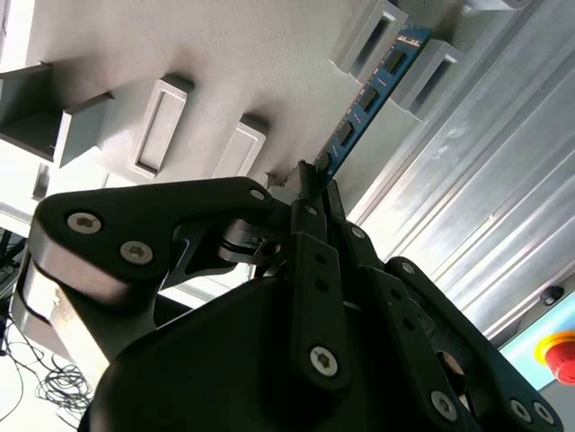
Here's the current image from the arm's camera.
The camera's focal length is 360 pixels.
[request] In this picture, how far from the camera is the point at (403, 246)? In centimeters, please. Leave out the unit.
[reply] 25.5
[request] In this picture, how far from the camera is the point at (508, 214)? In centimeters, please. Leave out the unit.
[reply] 24.0
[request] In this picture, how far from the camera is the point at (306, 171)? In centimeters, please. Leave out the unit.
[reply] 16.0
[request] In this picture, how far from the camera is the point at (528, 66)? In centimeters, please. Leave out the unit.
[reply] 19.3
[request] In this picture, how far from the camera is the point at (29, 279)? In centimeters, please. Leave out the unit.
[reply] 7.8
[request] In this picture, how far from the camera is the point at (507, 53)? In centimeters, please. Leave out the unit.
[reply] 19.0
